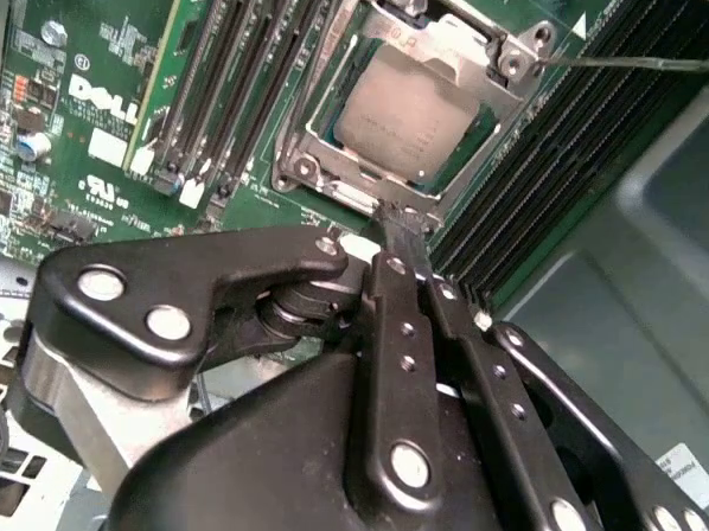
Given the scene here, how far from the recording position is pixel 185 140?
6.94 inches

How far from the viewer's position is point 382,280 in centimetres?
10.9

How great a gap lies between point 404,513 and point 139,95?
17.1 centimetres

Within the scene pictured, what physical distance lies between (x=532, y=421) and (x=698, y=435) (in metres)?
0.074

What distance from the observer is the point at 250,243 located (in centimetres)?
10.0

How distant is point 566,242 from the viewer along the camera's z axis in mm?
204

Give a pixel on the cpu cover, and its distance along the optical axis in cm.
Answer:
(336, 186), 18.7 cm

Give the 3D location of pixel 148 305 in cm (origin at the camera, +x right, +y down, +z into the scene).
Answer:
(-3.1, 0.6, 7.1)

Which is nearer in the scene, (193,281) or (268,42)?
(193,281)

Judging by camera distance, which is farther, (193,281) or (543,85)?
(543,85)

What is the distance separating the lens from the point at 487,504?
7.3cm

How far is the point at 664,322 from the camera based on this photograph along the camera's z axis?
147mm

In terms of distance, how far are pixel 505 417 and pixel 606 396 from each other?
0.095 meters

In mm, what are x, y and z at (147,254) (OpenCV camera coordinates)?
(-36, -2, 81)

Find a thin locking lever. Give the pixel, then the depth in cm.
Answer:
(655,62), 11.7 cm

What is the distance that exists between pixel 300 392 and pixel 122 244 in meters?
0.039

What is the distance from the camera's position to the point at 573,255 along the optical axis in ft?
0.652

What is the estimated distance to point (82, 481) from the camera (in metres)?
0.173

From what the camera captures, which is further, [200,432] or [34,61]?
[34,61]
